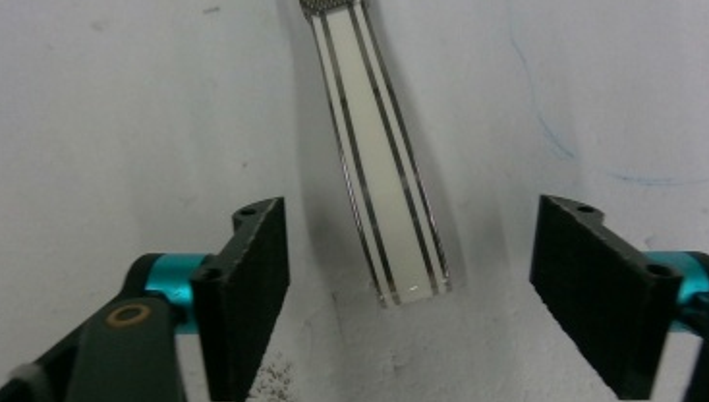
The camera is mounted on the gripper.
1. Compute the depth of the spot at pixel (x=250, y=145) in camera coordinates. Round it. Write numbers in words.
Eleven centimetres.
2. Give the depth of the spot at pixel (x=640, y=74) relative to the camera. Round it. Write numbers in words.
Ten centimetres.
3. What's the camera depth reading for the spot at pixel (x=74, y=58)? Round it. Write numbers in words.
Twelve centimetres.
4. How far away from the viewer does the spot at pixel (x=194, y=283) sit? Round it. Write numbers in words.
Six centimetres.
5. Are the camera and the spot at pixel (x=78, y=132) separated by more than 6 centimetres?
Yep.
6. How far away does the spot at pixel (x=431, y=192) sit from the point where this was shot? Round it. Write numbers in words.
Eleven centimetres.
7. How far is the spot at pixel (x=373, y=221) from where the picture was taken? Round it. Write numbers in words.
Ten centimetres.
